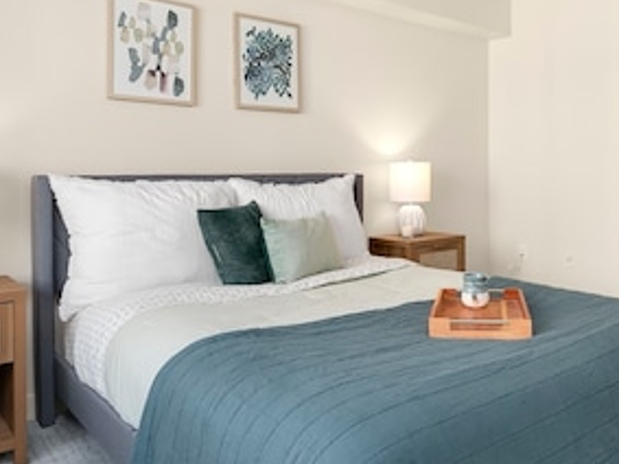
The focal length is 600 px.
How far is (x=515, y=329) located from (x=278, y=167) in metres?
2.13

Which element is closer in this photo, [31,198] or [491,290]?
[491,290]

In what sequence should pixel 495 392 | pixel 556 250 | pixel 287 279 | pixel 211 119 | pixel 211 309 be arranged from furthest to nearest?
pixel 556 250 > pixel 211 119 > pixel 287 279 > pixel 211 309 > pixel 495 392

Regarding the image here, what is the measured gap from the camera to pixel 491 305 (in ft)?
6.72

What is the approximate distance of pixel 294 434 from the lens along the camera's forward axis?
4.38ft

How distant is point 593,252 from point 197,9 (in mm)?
3028

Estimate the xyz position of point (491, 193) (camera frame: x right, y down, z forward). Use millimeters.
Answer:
(1529, -323, 4812)

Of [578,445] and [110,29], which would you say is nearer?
[578,445]

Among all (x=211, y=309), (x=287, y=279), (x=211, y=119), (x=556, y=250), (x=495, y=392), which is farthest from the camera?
(x=556, y=250)

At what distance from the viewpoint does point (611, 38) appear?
377cm

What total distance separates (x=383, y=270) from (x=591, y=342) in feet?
4.28

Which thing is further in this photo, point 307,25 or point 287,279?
point 307,25

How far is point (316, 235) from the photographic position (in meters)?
2.84

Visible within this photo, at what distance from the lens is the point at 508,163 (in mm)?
4643

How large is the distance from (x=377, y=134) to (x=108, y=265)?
210 centimetres

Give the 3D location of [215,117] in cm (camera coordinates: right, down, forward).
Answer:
(-49, -64, 338)

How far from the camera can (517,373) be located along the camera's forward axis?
1.51 m

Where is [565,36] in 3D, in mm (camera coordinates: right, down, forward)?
(1897, -1448, 4088)

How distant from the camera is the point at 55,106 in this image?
2933 mm

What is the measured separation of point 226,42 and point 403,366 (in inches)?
93.6

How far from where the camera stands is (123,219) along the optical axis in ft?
8.80

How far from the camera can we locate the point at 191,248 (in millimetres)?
2743

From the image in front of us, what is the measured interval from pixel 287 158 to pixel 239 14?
874 millimetres
